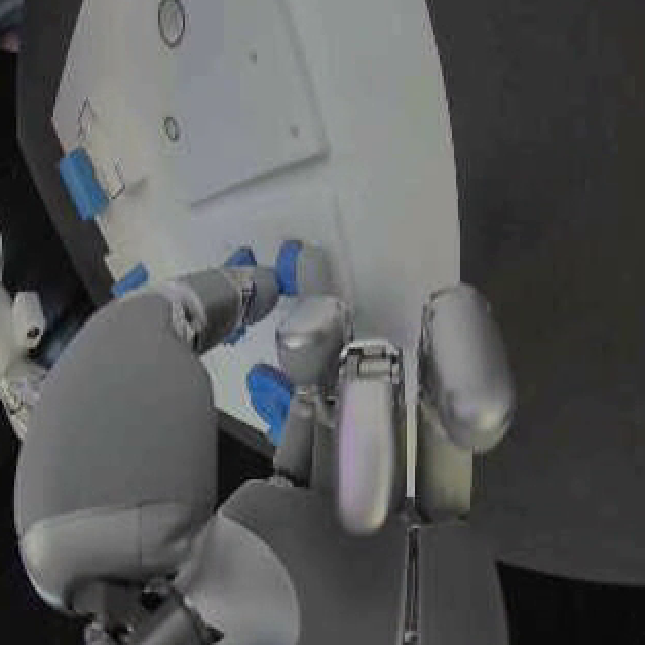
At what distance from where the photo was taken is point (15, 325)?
192 mm

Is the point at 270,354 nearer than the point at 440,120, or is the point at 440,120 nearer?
the point at 440,120

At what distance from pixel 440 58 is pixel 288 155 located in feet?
0.23

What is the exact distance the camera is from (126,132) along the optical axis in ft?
0.50

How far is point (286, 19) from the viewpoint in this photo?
86mm

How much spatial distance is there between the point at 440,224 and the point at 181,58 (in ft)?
0.45

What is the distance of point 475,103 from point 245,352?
22.1cm

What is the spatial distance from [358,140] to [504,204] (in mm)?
61

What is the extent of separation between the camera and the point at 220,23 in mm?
91

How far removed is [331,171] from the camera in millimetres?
119

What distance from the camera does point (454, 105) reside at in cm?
8.5

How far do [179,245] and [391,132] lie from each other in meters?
0.17

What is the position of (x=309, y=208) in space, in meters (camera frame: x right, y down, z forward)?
(-0.005, -0.043, 0.129)

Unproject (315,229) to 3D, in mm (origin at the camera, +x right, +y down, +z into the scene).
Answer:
(-3, -36, 133)

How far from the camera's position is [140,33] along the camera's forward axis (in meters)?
0.10

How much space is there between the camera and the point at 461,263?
0.12m

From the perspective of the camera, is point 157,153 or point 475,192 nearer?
point 475,192

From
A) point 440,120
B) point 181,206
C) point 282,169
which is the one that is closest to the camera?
point 440,120

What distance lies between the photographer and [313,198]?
0.415 ft

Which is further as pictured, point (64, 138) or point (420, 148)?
point (64, 138)

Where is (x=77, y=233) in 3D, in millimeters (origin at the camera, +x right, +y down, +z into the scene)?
(-406, -126, 343)

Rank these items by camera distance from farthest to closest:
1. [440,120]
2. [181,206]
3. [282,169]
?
[181,206] → [282,169] → [440,120]

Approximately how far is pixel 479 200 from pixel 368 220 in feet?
0.16
